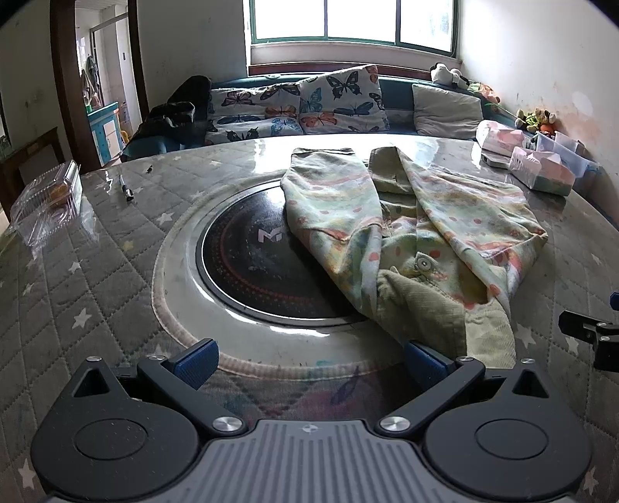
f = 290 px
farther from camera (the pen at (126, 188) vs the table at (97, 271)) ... pen
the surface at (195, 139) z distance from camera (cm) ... 144.0
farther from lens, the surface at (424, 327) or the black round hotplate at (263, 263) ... black round hotplate at (263, 263)
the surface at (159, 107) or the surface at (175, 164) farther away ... surface at (159, 107)
